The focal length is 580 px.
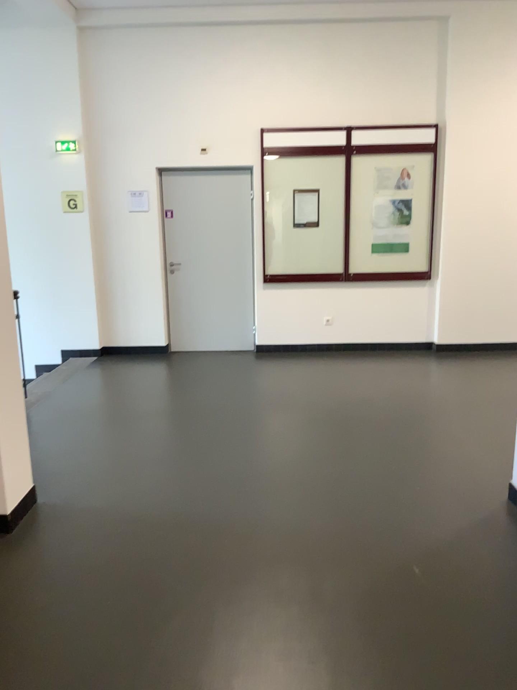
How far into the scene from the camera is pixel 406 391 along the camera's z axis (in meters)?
4.89

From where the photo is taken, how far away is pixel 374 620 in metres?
2.11

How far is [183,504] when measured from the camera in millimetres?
3002

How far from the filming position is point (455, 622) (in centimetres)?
210

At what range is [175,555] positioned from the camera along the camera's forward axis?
100 inches

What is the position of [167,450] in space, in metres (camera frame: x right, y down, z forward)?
(-0.60, 0.69, 3.71)

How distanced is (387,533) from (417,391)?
2364 millimetres

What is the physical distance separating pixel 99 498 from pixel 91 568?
2.08 ft

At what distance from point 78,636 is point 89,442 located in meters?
1.89

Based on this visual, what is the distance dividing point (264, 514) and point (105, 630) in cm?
100

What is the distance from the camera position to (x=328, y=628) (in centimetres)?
207

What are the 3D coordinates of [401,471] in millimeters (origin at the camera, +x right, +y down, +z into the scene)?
(828, 752, 3363)

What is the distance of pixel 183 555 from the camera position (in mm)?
2543

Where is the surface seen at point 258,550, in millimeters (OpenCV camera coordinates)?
(-5, 924, 2572)

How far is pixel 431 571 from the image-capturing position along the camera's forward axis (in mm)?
2400

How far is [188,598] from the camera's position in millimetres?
2250
